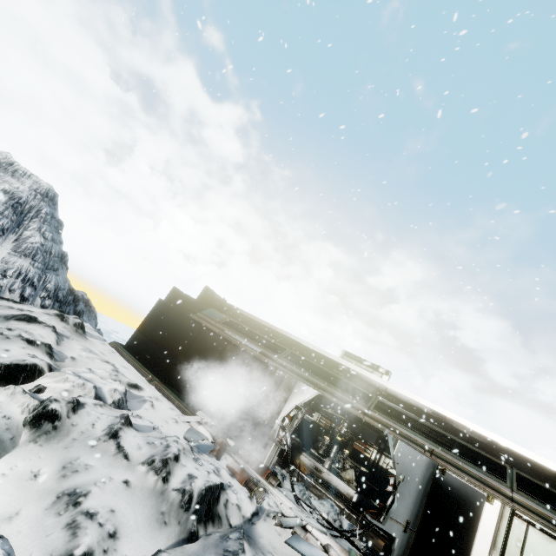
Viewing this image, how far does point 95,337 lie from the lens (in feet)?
40.8

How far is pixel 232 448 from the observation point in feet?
27.5

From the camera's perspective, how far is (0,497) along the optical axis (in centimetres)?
416

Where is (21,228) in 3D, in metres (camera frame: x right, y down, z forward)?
(-11.25, -2.19, 12.18)

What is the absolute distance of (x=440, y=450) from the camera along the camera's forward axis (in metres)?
7.57

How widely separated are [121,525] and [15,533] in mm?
1324

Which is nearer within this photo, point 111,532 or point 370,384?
point 111,532

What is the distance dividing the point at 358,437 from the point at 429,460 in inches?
361

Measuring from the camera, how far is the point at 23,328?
8.70 metres

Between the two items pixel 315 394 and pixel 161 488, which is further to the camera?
pixel 315 394

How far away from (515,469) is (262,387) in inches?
289

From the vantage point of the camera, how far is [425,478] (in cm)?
688

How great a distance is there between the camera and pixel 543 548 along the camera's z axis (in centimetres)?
573

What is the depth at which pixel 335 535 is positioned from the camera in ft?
21.9

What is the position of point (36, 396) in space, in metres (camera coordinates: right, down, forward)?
(-5.19, 2.55, 5.98)

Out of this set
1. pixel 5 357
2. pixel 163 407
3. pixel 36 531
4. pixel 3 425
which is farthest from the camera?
pixel 163 407

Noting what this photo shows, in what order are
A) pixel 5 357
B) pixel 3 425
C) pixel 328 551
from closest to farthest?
1. pixel 3 425
2. pixel 328 551
3. pixel 5 357

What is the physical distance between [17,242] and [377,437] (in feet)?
63.5

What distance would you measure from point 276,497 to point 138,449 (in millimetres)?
3916

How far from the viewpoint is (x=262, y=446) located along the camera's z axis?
8.88 metres

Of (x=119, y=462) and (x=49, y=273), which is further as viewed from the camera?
(x=49, y=273)

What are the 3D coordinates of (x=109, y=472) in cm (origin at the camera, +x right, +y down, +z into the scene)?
(-310, 358, 512)

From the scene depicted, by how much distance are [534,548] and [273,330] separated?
10336mm
